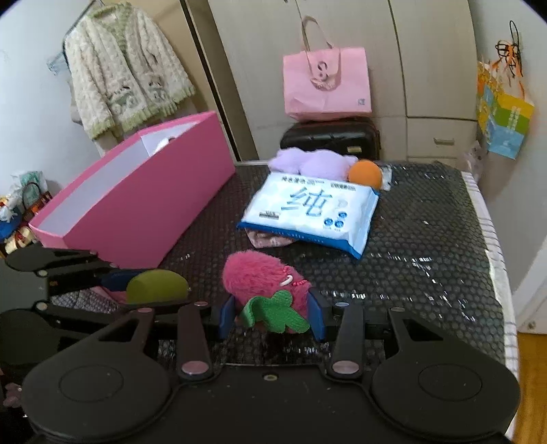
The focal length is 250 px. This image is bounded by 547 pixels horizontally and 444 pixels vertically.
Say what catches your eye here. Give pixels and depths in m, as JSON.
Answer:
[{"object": "pink furry toy", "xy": [260, 276], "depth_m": 0.134}, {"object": "dark dotted tabletop", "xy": [427, 245], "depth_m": 0.205}, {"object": "lilac plush", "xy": [311, 162], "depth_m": 0.288}, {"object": "orange ball", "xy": [365, 173], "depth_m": 0.257}]

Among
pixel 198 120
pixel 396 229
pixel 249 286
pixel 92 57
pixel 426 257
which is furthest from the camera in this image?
pixel 92 57

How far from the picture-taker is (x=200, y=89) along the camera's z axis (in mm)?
1119

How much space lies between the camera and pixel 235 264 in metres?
0.143

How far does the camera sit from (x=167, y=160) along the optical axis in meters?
0.279

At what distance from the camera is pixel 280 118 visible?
3.355 ft

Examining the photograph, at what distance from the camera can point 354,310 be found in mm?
93

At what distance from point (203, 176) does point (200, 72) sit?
104.5 centimetres

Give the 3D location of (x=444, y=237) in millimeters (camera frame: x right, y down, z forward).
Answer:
(170, 0, 205)

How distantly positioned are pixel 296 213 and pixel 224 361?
0.472ft

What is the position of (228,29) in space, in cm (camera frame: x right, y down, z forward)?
(-16.7, -86.3, 78.0)

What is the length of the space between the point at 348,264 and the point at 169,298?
5.93 inches

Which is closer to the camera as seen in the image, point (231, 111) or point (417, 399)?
point (417, 399)

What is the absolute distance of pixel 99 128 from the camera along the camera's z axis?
76.9cm

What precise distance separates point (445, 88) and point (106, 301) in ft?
3.912

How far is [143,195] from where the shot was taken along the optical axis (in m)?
0.253

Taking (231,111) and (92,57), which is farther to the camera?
(231,111)

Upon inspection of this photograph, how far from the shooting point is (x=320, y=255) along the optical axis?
0.232 metres
